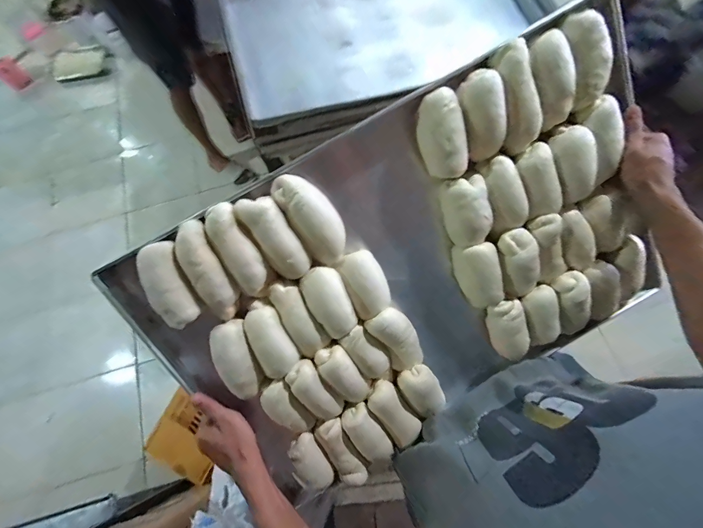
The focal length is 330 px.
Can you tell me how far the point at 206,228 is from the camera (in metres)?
0.39

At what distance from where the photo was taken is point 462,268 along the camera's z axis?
472mm

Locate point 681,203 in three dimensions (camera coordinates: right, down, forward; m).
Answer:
(0.413, -0.076, 0.413)

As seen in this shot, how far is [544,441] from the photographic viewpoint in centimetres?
26.3

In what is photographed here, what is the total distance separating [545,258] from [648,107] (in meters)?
1.69

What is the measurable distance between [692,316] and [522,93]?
34.3 centimetres

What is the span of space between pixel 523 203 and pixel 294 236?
31.3 centimetres

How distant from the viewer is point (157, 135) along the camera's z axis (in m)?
2.16

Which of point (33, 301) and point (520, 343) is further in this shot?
point (33, 301)

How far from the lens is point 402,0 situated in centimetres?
78.4

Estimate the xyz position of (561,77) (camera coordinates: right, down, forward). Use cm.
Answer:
(24.8, -22.0, 38.9)

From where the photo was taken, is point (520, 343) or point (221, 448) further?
point (520, 343)

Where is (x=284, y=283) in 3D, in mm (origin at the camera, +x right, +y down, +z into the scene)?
(-89, 26, 437)

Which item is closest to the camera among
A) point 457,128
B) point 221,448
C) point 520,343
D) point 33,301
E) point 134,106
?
point 457,128

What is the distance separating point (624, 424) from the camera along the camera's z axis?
23.2 centimetres

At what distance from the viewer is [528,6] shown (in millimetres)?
790

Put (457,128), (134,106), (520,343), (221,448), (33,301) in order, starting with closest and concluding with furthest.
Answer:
(457,128), (221,448), (520,343), (33,301), (134,106)

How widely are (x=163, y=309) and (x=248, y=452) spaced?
0.719ft

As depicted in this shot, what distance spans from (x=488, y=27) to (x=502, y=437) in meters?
0.88

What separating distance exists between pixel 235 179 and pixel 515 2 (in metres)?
1.44

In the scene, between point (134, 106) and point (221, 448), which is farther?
point (134, 106)

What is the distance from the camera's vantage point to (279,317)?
17.42 inches

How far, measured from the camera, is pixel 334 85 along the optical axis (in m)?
0.78
